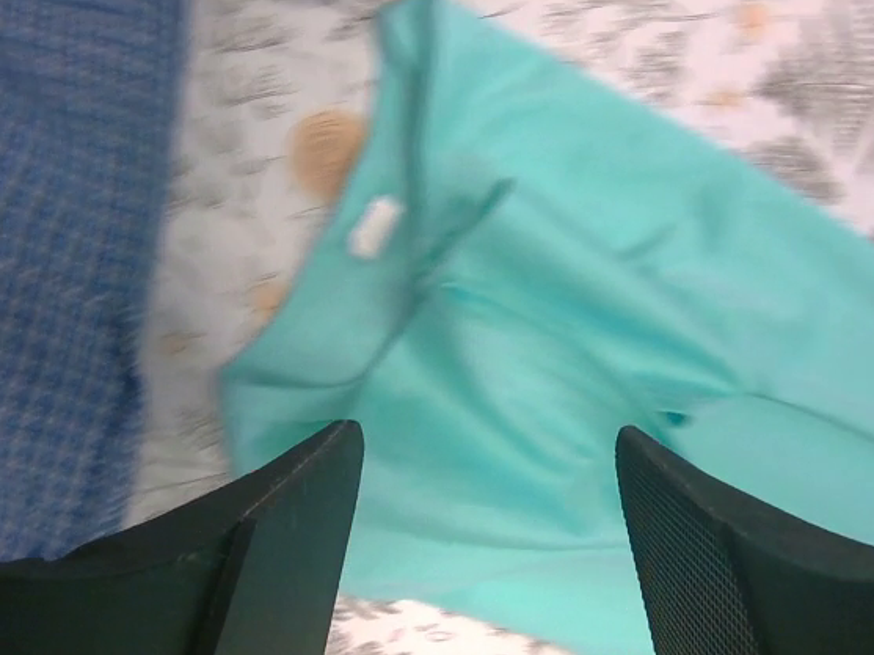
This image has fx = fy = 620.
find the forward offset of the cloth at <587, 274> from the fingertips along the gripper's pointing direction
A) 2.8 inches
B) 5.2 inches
B)
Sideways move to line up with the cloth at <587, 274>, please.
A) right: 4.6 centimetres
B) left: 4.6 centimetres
A)
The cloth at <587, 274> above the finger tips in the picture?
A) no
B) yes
B)
